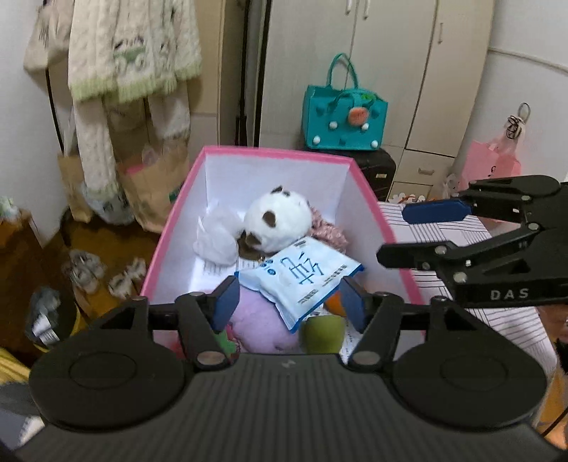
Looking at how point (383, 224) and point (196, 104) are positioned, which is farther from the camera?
point (196, 104)

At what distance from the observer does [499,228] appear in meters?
0.854

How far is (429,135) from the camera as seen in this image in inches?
43.12

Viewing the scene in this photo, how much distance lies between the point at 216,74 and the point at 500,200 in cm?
111.6

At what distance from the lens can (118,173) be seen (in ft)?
2.902

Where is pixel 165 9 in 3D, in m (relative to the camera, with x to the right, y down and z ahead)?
(-0.413, -0.716, 0.621)

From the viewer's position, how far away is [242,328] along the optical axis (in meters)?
0.228

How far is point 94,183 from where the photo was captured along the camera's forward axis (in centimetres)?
65.5

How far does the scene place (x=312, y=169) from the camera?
35.5cm

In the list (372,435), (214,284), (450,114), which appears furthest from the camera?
(450,114)

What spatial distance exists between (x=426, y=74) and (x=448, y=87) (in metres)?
0.141

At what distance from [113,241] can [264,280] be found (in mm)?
1228

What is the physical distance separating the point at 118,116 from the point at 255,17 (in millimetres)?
752

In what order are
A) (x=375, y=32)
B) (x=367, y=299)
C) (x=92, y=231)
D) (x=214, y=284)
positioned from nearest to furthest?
1. (x=367, y=299)
2. (x=214, y=284)
3. (x=375, y=32)
4. (x=92, y=231)

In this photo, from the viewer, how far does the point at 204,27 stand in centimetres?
83.0

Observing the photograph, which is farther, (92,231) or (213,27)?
(92,231)

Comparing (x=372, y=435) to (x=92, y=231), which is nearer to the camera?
(x=372, y=435)

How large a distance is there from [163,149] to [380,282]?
97.6 cm

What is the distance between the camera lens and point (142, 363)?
5.0cm

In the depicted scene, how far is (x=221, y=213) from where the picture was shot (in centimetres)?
29.2

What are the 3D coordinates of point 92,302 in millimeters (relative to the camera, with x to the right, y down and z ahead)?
(-819, 350, 860)

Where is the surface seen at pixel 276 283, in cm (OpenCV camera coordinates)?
(-0.9, 5.7, 23.3)

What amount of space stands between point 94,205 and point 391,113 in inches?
52.88
